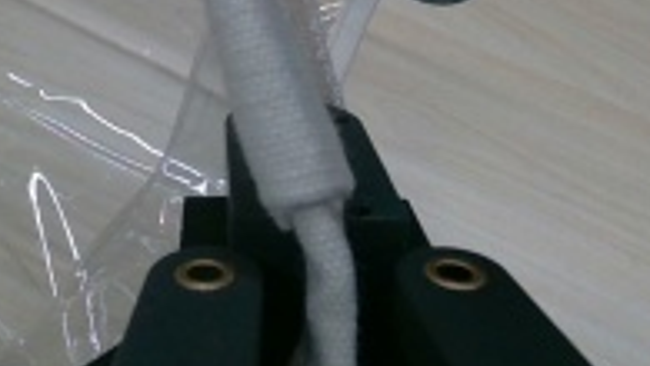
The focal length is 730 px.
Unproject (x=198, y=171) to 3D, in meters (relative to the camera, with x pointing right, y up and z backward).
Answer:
(-0.053, 0.005, -0.301)

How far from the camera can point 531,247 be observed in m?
0.308

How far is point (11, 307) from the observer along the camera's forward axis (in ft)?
0.880

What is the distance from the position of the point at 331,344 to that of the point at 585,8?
326 millimetres

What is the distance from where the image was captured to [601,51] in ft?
1.161

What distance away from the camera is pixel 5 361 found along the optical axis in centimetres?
26.1

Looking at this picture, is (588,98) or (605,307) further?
(588,98)

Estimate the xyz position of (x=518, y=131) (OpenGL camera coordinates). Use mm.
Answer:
(83, 23, -330)

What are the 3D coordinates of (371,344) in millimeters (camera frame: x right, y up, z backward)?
(5, -18, -86)

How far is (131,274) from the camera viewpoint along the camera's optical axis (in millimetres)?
279

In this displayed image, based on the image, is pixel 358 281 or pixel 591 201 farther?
pixel 591 201

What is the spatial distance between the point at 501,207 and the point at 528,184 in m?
0.017

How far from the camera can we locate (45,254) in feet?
0.913

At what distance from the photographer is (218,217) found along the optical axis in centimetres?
9.5

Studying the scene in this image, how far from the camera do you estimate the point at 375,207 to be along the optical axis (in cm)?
8.5

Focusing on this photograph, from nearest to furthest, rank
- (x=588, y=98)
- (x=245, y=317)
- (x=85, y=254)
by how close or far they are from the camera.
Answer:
(x=245, y=317), (x=85, y=254), (x=588, y=98)

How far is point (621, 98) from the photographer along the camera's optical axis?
0.345m

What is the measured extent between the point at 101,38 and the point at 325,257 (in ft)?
0.899

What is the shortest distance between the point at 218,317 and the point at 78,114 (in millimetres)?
259

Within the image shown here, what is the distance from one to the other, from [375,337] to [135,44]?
0.268 meters

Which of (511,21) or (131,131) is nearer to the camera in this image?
(131,131)

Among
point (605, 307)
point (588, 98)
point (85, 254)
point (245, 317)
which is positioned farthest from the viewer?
point (588, 98)

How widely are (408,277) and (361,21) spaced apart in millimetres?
281
